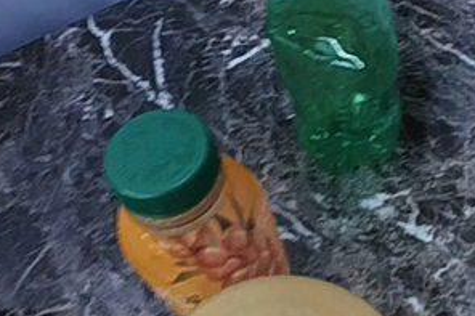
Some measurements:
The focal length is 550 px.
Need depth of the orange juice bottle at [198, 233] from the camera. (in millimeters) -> 188
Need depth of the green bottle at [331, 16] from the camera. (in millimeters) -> 227
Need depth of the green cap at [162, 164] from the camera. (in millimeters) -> 178
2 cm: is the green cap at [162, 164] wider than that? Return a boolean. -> True
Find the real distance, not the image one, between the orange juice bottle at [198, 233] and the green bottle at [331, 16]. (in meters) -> 0.10
